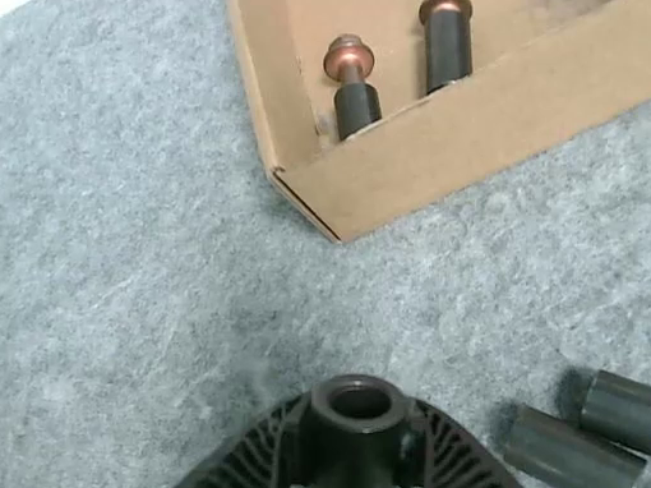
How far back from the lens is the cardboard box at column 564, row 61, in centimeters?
The camera is 16.8cm from the cardboard box at column 564, row 61.
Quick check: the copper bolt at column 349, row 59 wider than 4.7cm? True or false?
False.
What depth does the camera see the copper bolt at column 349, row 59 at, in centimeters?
I'd say 23.0cm.
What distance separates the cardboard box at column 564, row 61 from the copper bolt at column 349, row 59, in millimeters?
approx 95mm
